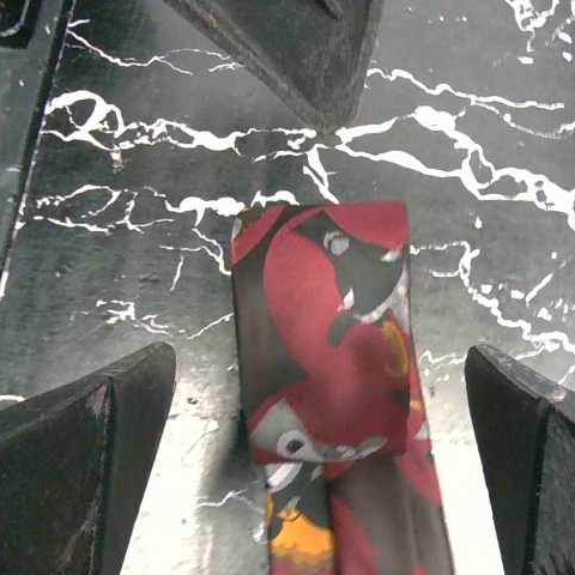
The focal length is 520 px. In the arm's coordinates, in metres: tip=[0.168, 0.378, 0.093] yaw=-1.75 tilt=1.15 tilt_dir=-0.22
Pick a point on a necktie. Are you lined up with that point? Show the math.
Necktie: at (320, 280)
Where the gripper would land if lowered vertically: (313, 365)
Offset right in the image ≈ 0.001 m
Offset up in the image ≈ 0.028 m
Image right, in the arm's axes = (cos(yaw), sin(yaw)) = (cos(-1.75), sin(-1.75)) = (-0.178, -0.984)
Image up, in the arm's axes = (-sin(yaw), cos(yaw)) = (0.984, -0.178)
Move = offset right × image right + offset up × image up = 0.001 × (-0.178, -0.984) + 0.028 × (0.984, -0.178) = (0.027, -0.006) m
Target = tip + move = (0.168, 0.378) + (0.027, -0.006) = (0.195, 0.372) m
Length of the move = √(0.027² + (-0.006)²) = 0.028 m
Lined up (within 0.02 m)? 0.028 ≥ 0.02, so no
